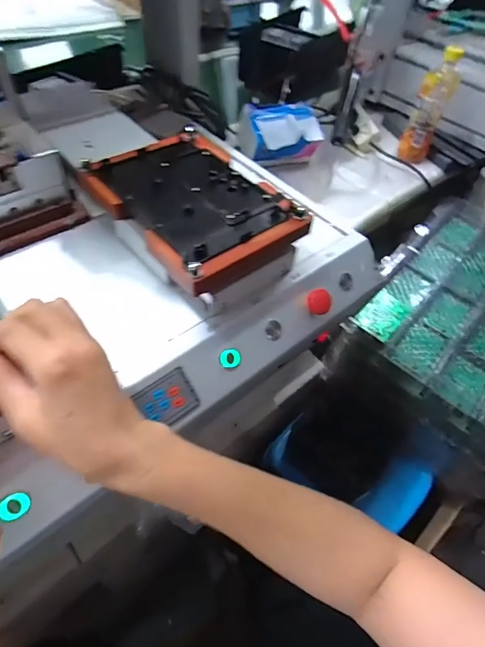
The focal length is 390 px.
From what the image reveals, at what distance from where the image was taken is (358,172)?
0.840m

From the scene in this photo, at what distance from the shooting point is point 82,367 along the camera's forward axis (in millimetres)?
246

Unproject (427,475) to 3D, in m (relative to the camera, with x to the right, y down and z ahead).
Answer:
(0.348, 0.285, 0.737)

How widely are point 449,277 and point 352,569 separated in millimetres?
628

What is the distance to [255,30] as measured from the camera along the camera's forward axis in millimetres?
1046

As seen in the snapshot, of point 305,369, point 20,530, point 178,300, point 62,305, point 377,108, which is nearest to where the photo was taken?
point 62,305

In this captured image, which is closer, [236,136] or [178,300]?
[178,300]

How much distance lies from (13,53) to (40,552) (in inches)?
57.07

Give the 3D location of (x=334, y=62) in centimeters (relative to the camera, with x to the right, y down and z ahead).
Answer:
(22.9, -65.2, 98.2)

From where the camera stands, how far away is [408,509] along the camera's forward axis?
0.719 m

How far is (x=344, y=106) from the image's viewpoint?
0.843 metres

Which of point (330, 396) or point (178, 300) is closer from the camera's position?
point (178, 300)

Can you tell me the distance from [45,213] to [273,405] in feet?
1.614

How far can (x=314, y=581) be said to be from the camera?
0.964ft

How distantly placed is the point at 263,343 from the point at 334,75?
2.935 feet

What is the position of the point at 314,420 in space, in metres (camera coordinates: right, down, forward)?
(0.135, 0.181, 0.738)

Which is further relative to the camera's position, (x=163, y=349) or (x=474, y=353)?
(x=474, y=353)

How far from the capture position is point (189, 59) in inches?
23.20

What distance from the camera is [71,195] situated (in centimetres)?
47.2

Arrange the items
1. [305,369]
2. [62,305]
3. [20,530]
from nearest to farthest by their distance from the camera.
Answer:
[62,305]
[20,530]
[305,369]

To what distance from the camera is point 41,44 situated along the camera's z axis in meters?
1.279

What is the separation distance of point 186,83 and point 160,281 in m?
0.369

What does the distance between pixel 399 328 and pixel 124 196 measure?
477 millimetres
